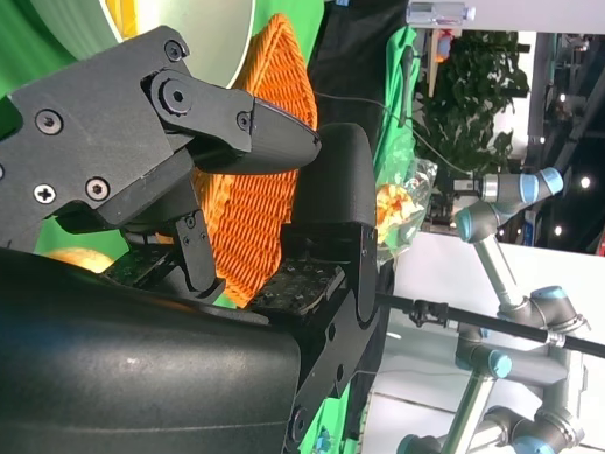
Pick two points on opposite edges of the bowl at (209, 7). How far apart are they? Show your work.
Physical size: about 14.0 cm
Edges: (46, 22), (252, 22)
Size in the image = 252 - 46 = 206 px
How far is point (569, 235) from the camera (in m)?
6.118
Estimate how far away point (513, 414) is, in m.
1.565
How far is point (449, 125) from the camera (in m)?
4.506
